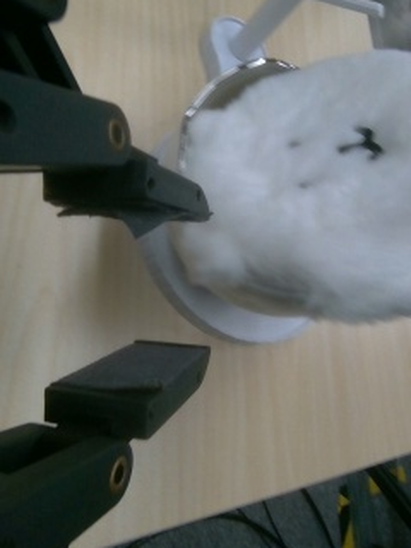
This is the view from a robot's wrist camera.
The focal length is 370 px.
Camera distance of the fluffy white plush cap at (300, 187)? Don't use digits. Fifteen centimetres
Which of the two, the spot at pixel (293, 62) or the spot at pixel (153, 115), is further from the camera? The spot at pixel (293, 62)
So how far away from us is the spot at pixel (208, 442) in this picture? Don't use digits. Twenty-three centimetres
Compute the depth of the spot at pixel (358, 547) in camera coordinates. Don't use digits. One hundred twelve centimetres
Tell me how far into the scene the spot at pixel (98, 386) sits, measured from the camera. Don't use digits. Eight centimetres
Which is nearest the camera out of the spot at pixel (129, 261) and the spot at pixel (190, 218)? The spot at pixel (190, 218)
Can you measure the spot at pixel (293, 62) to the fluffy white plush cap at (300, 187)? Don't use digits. Twenty-six centimetres
